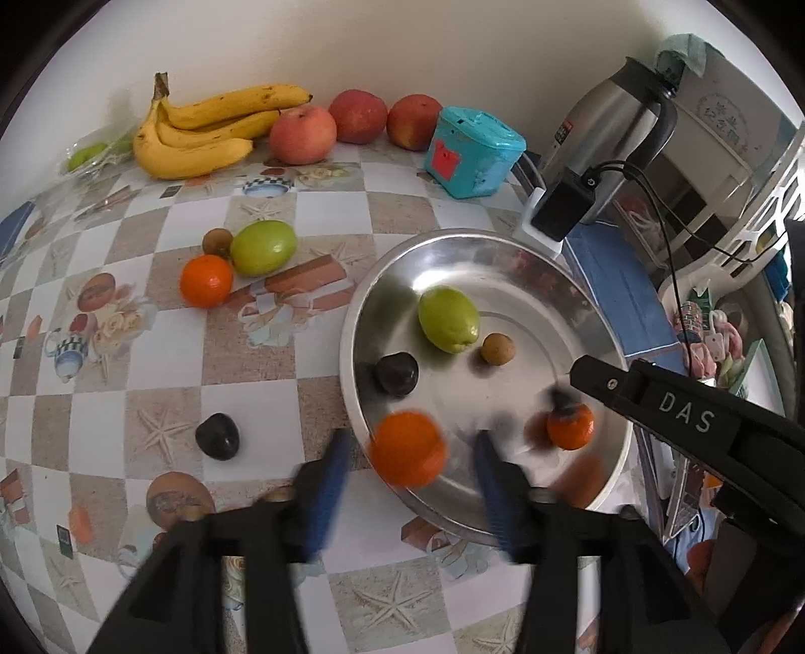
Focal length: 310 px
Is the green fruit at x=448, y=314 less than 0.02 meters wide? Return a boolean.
False
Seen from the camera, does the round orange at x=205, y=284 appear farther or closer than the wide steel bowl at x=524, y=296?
Closer
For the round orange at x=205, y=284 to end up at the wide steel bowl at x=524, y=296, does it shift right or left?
Right
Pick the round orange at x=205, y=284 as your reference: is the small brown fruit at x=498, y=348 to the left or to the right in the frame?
Right
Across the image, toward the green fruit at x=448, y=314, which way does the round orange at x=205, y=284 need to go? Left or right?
Right
